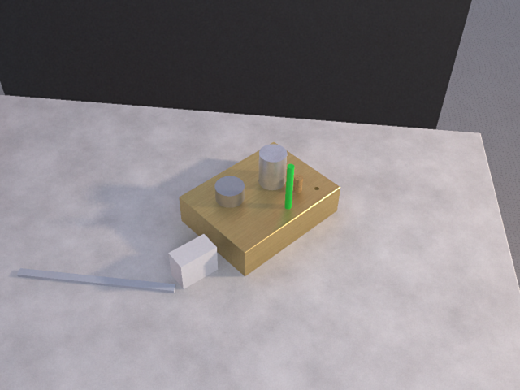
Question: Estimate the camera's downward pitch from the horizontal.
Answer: 44°

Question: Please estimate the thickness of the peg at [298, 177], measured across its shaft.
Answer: 11 millimetres

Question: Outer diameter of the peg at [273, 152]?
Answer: 34 millimetres

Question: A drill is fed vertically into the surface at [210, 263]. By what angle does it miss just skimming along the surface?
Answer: 0°

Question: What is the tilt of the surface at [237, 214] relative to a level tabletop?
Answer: 0°

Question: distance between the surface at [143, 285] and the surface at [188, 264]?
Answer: 63 millimetres

